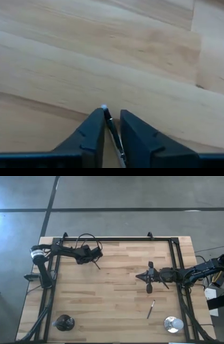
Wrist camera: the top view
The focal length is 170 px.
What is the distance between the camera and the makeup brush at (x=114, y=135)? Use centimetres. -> 9.0 cm
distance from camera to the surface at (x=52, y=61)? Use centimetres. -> 9.3 cm
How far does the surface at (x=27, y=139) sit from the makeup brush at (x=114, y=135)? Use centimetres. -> 4.4 cm
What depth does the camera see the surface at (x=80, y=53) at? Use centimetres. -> 9.7 cm
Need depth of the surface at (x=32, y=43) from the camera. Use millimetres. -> 93 mm
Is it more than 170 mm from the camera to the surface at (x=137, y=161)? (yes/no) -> No
